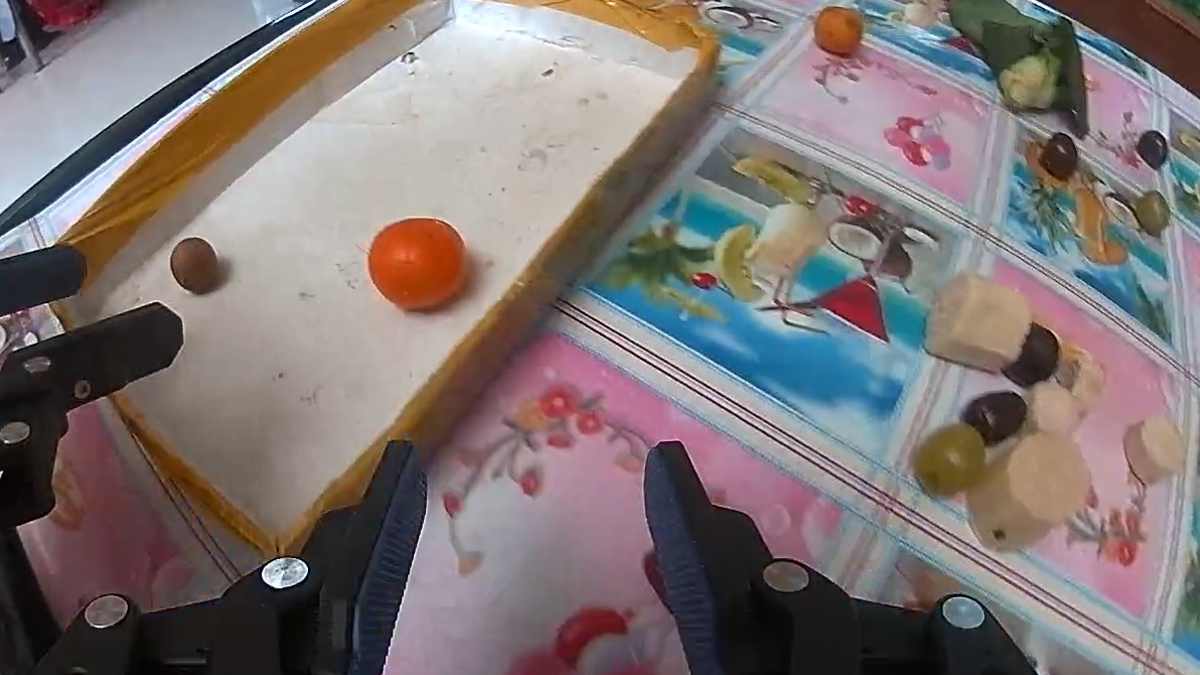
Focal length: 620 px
> If something struck the tangerine seen at (418, 257) on its right as seen in the photo, would the tangerine seen at (418, 257) move toward the edge or the middle of the frame?
the edge
> With the gripper at the image centre, which of its sides is more likely to bump the small brown round fruit seen at (193, 262), right or left?
left
